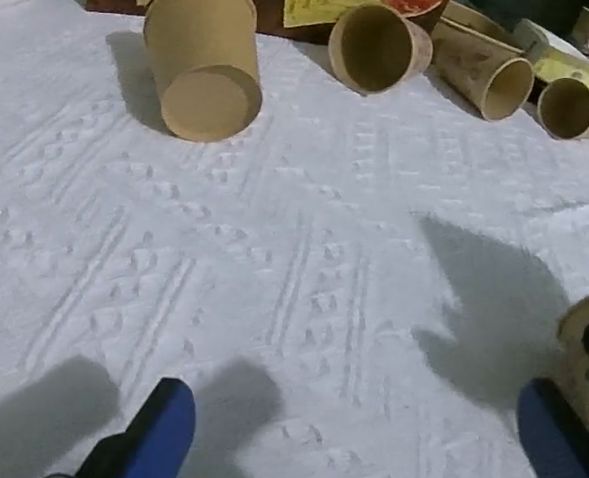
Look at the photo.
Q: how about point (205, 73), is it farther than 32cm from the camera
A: no
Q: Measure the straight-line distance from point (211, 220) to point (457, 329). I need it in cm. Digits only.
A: 12.8
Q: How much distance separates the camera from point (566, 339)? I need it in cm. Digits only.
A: 21.4
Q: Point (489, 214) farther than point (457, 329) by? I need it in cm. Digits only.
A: 9.4
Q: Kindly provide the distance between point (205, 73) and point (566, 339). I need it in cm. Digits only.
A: 21.9
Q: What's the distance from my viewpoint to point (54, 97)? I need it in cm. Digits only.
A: 24.4
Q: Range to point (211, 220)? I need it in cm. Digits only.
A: 22.5
